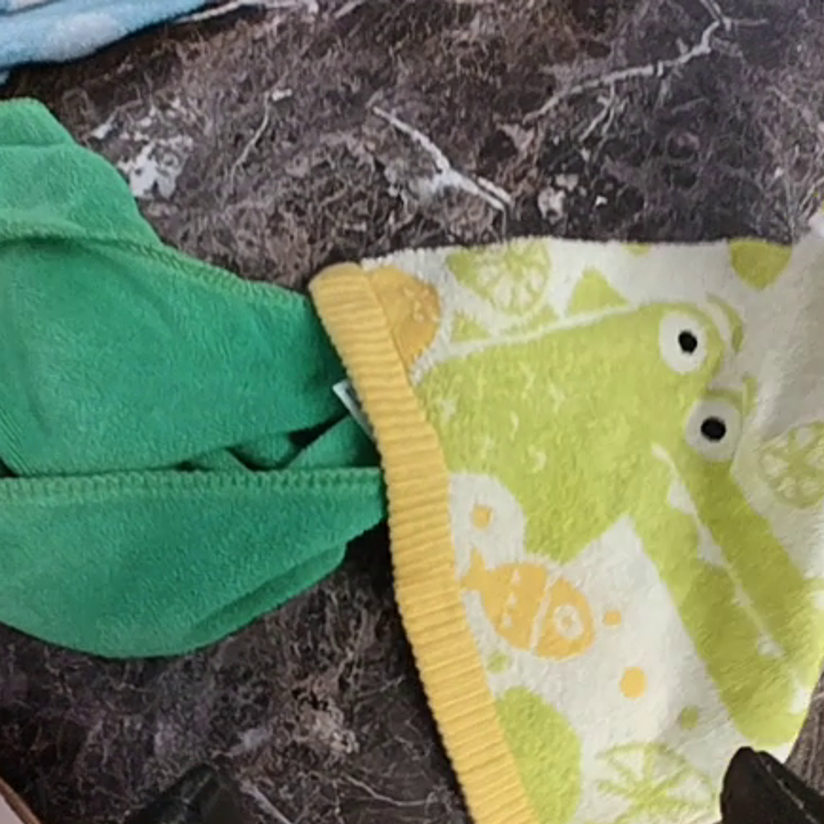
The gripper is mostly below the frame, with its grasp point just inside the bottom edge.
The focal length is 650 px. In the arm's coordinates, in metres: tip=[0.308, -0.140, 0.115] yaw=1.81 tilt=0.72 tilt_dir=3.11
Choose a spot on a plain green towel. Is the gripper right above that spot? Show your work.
Plain green towel: pixel (125, 459)
Going straight down, the gripper lands at: (406, 719)
Gap right in the picture ~ -0.082 m
Gap up in the picture ~ 0.070 m
Picture right, in the arm's axes = (cos(yaw), sin(yaw)) = (cos(1.81), sin(1.81)) = (-0.237, 0.972)
Picture up, in the arm's axes = (-sin(yaw), cos(yaw)) = (-0.972, -0.237)
Move = gap right * picture right + gap up * picture up = -0.082 * (-0.237, 0.972) + 0.070 * (-0.972, -0.237) = (-0.049, -0.096) m
Target = tip + move = (0.308, -0.140) + (-0.049, -0.096) = (0.259, -0.236) m
Distance to move = sqrt((-0.049)**2 + (-0.096)**2) = 0.108 m
Lined up (within 0.02 m)? 0.108 >= 0.02, so no
